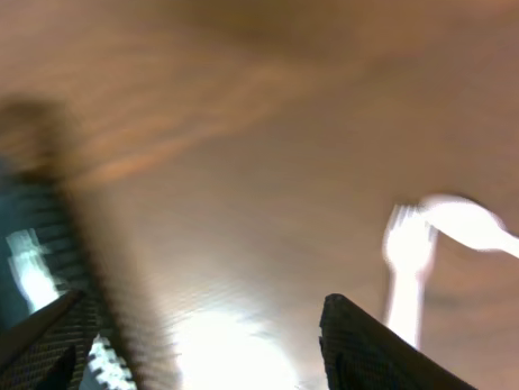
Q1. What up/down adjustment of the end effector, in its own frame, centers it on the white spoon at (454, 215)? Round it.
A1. Shift 7 cm down.

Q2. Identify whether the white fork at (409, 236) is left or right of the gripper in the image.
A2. That's right.

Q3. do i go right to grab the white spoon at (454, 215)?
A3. yep

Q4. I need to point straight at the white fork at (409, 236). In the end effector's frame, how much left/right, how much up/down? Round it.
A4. Go 17 cm right and 9 cm down.

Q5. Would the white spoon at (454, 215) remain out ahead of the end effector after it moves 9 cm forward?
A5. yep

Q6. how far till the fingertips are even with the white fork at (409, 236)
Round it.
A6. Looks like 19 cm.

